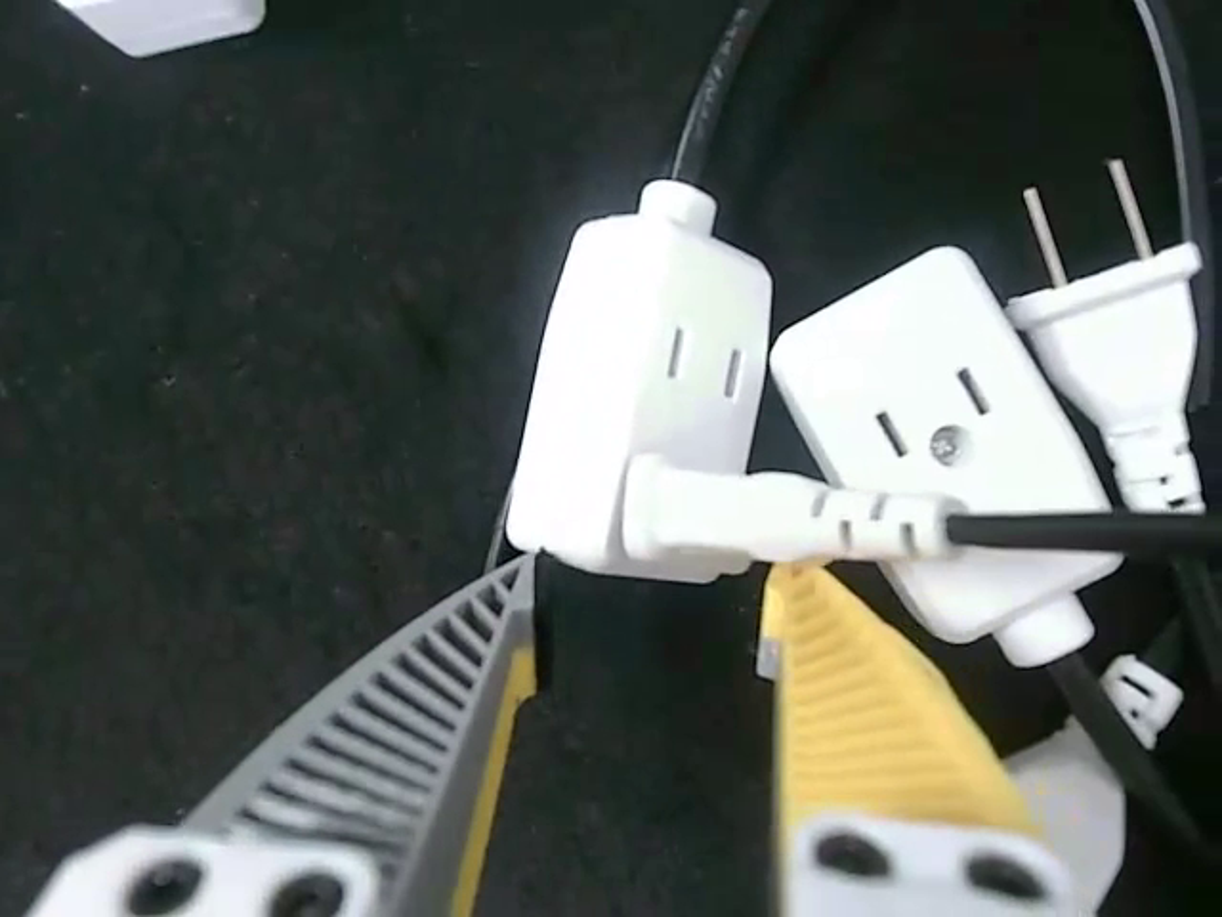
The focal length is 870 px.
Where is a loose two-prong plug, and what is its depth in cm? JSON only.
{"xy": [1117, 352], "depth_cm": 12.6}
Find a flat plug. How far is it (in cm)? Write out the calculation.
Location: (764, 512)
Edge pixels: (623, 506), (949, 515)
Size in the image = sqrt((949 - 623)**2 + (515 - 506)**2) = 326 px
Physical size ~ 4.1 cm
Depth = focal length * physical size / size in the image = 870 * 4.1 / 326 = 10.9 cm
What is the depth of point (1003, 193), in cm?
13.8
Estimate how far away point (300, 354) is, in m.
0.16
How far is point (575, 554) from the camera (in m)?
0.12
